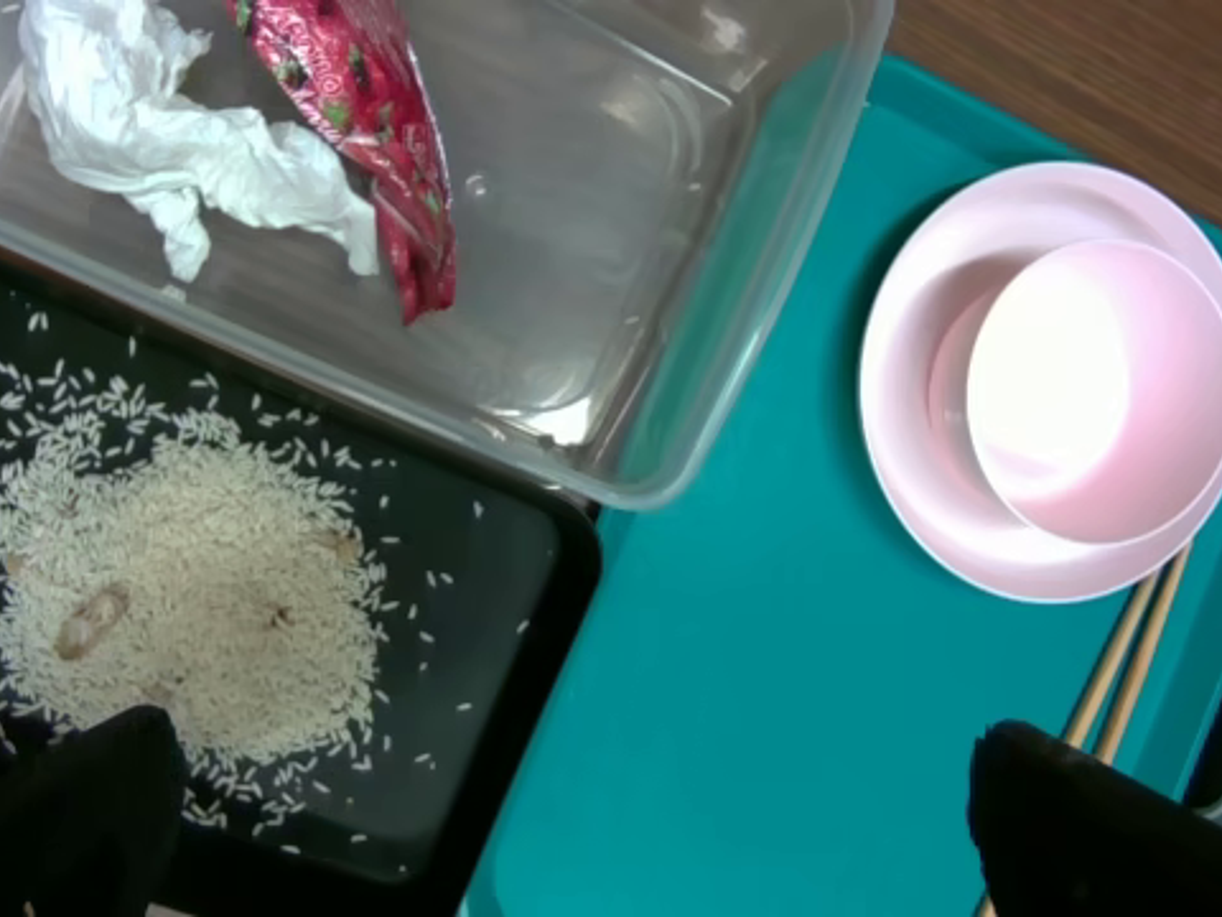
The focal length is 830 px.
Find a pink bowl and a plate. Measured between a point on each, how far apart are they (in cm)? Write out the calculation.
Pink bowl: pixel (1101, 365), depth ≈ 36.2 cm
Plate: pixel (1050, 205), depth ≈ 35.1 cm
Offset across the image ≈ 7.3 cm
Depth offset = 36.2 - 35.1 = 1.1 cm
Straight-line distance = sqrt(offset across the image^2 + depth offset^2) = sqrt(7.3^2 + 1.1^2) = 7.4 cm
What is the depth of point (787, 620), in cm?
35.6
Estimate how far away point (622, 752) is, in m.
0.348
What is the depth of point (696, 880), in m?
0.356
